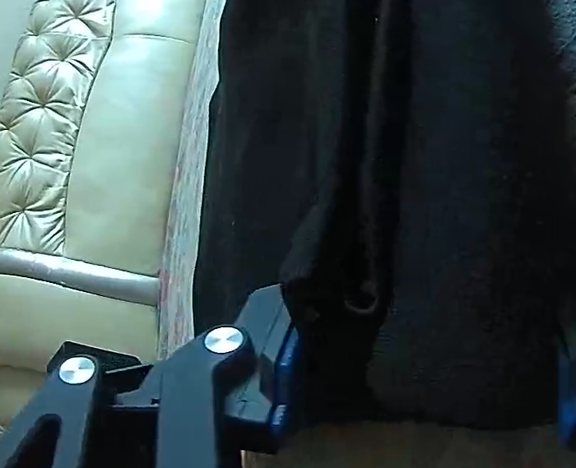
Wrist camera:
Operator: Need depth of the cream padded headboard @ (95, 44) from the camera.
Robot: 1.294 metres.
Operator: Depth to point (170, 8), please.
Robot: 1.307 metres.
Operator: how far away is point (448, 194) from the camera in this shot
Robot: 0.095 metres.
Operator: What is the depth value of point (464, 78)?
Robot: 0.094 metres.
